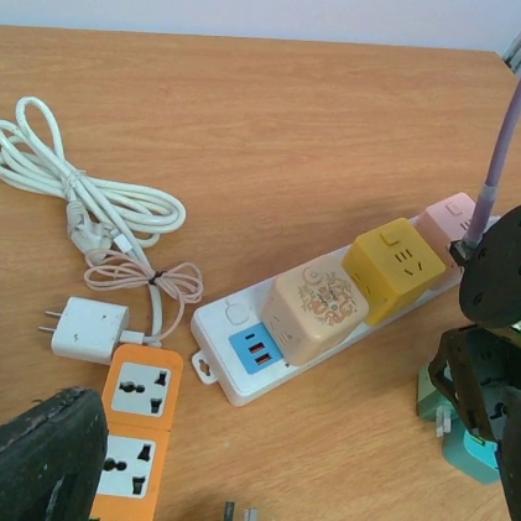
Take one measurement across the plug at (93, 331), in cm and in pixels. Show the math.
True span ≈ 6.0 cm
Endpoints: (58, 324), (143, 341)
Apparent span = sqrt((143 - 58)^2 + (341 - 324)^2) = 87 px
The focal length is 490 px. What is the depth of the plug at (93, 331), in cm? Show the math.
Depth = focal length * true span / apparent span = 490 * 6.0 / 87 = 33.8 cm
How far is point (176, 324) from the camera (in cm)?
37.3
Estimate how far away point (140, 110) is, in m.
0.519
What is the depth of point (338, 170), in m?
0.557
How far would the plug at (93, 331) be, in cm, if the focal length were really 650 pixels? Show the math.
Depth = focal length * true span / apparent span = 650 * 6.0 / 87 = 44.8 cm
